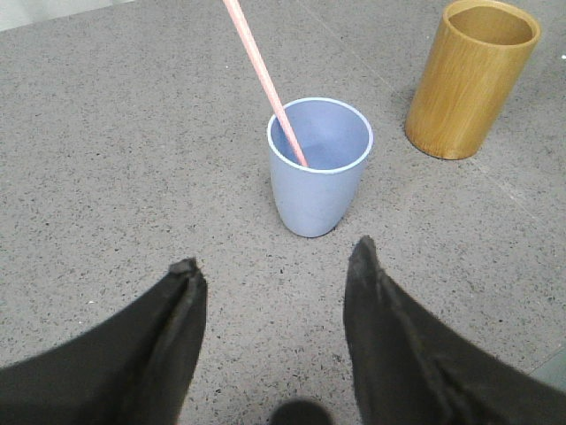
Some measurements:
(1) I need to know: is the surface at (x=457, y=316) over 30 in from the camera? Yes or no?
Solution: No
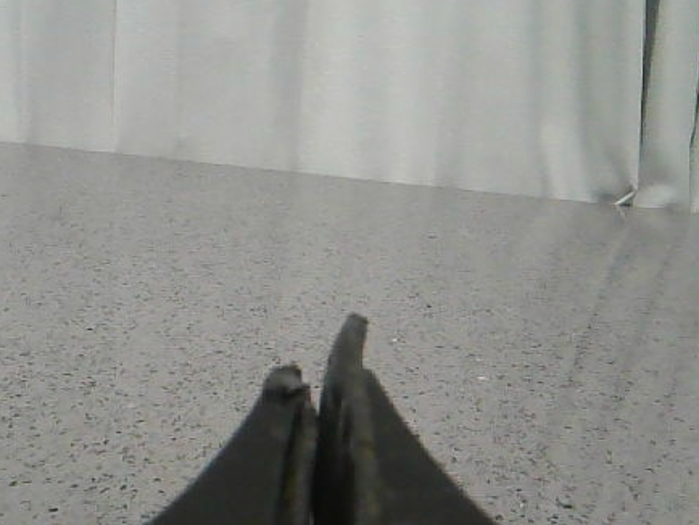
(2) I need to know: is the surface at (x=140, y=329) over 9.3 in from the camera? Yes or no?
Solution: Yes
